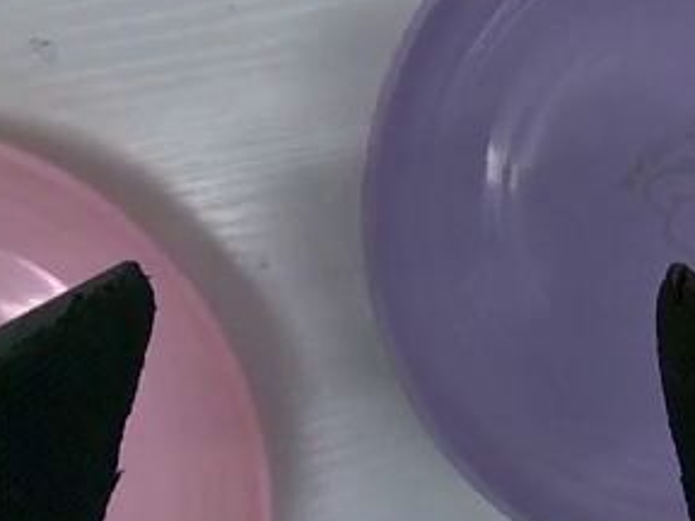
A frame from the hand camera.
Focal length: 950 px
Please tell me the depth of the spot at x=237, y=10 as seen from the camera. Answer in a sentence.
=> Along the camera's viewing axis, the spot at x=237, y=10 is 25.2 cm out.
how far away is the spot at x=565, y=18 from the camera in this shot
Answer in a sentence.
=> The distance between the lens and the spot at x=565, y=18 is 24.7 cm.
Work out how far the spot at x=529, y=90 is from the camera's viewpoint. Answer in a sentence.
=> The distance from the camera to the spot at x=529, y=90 comes out to 25.0 cm.
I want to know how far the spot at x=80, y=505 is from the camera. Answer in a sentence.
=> The camera is separated from the spot at x=80, y=505 by 13.0 cm.
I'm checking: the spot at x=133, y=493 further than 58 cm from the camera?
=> no
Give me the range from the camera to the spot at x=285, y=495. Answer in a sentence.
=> The distance between the lens and the spot at x=285, y=495 is 27.0 cm.
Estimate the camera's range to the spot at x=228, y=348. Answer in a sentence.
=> The camera is separated from the spot at x=228, y=348 by 25.1 cm.
